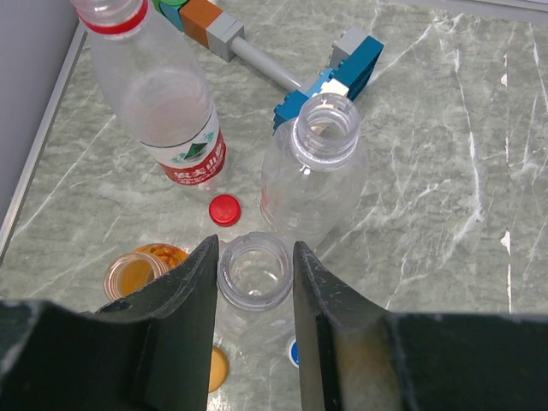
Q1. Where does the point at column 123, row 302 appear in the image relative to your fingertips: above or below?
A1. below

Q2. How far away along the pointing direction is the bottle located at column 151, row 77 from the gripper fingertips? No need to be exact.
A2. around 3 inches

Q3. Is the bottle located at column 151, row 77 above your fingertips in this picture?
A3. yes

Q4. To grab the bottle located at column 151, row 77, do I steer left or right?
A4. left

